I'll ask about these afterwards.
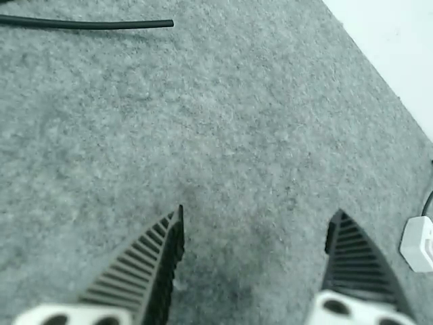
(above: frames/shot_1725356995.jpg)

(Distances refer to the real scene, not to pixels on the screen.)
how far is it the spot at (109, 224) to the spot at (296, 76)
Somewhere around 6.6 inches.
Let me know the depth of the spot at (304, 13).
That's 10.0 inches.
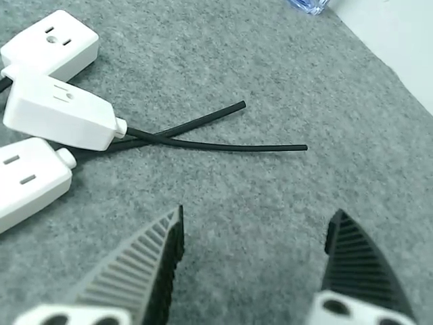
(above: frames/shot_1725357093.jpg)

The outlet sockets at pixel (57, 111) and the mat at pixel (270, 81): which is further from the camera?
The mat is deeper.
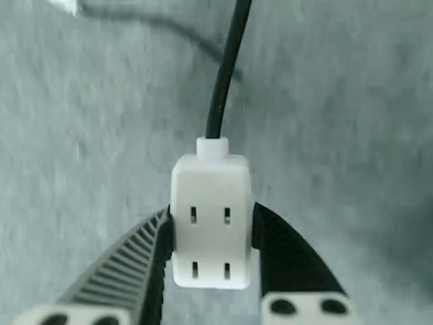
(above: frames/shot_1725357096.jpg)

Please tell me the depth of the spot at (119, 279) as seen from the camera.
Roughly 3.4 inches.
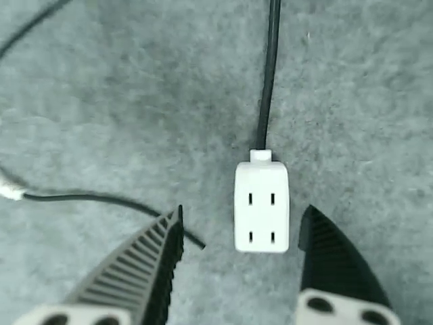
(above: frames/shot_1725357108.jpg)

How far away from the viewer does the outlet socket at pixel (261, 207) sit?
Maybe 6.2 inches.
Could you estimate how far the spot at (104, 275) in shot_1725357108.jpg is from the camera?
About 3.5 inches.
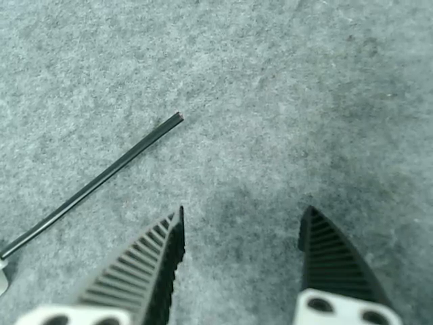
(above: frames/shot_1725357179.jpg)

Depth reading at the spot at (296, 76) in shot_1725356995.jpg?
Maybe 8.9 inches.
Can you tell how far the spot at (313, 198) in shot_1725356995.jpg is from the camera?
That's 7.9 inches.
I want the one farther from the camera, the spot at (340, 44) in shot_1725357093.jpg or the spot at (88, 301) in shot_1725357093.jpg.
The spot at (340, 44) in shot_1725357093.jpg is farther.
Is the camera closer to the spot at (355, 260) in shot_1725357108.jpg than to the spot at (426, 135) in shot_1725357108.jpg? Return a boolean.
True
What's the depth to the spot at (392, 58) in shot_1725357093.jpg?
Roughly 12.1 inches from the viewpoint.
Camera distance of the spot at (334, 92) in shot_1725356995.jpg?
It's roughly 9.6 inches from the lens.
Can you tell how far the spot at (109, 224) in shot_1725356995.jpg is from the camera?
I'd estimate 5.2 inches.
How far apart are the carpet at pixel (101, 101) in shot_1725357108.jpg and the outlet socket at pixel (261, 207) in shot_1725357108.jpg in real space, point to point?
Roughly 4.4 inches.
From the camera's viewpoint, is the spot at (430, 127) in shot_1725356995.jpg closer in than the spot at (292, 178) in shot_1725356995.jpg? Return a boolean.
False
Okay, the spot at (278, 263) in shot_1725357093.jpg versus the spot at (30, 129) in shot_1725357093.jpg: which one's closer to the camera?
The spot at (30, 129) in shot_1725357093.jpg.
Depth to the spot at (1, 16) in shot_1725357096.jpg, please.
I'd say 8.9 inches.
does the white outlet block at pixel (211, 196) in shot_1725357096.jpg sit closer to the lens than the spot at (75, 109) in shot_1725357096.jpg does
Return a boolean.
True
